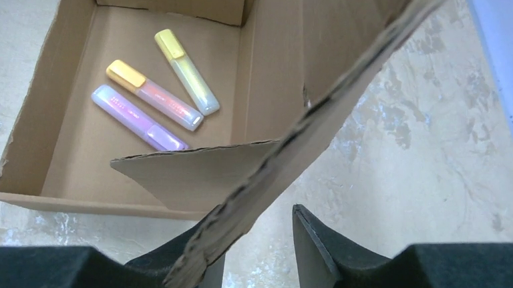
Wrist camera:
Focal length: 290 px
depth at the box at (59, 153):
29 centimeters
the box at (59, 153) left or right of hand:
left
